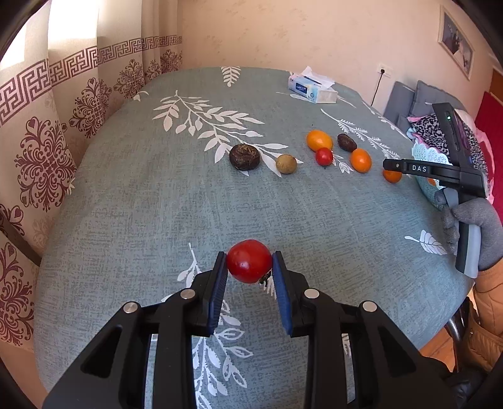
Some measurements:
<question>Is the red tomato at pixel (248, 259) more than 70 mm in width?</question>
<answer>No</answer>
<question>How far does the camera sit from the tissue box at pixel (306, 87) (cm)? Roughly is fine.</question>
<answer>44 cm</answer>
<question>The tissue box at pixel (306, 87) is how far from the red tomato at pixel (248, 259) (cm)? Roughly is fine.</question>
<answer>52 cm</answer>
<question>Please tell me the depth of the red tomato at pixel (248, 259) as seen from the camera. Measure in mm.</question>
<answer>112 mm</answer>
